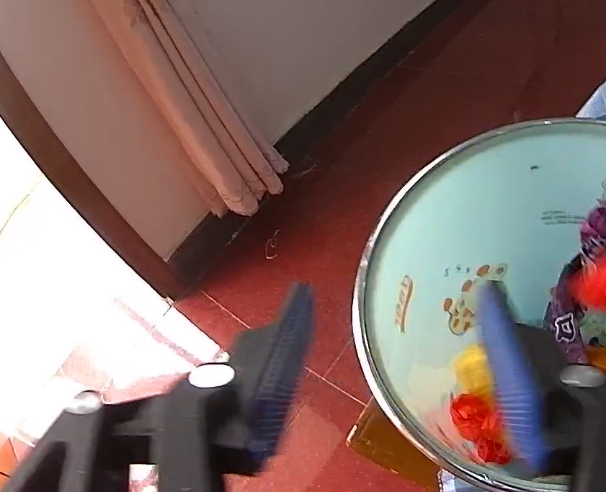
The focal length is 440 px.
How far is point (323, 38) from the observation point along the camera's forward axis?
48.74 inches

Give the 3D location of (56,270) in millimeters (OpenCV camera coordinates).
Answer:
(-1014, 132, 1616)

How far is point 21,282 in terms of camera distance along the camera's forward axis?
172.1 cm

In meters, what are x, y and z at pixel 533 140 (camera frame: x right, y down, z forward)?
(0.148, -0.066, 0.253)

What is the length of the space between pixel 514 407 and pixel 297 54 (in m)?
1.267

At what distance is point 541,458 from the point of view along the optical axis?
61 mm

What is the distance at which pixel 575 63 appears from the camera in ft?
3.771

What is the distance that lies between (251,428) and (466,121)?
1267mm

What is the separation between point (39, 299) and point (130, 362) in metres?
0.727

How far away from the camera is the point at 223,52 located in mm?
1037

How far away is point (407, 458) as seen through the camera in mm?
379

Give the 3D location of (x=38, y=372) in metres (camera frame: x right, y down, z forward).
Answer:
(-0.937, 0.460, 1.308)

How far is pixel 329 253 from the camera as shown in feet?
3.571

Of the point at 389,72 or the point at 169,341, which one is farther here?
the point at 389,72

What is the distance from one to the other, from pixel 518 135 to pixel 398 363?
0.161 m

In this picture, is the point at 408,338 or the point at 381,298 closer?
the point at 381,298

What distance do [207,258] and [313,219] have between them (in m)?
0.309

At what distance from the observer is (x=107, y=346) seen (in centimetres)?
122.7

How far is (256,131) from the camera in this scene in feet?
3.404

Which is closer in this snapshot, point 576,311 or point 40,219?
point 576,311

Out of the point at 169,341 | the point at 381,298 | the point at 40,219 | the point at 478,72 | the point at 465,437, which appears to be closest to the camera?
the point at 381,298

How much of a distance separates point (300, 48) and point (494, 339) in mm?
1252

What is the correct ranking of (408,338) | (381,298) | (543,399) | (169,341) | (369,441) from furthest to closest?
(169,341), (369,441), (408,338), (381,298), (543,399)
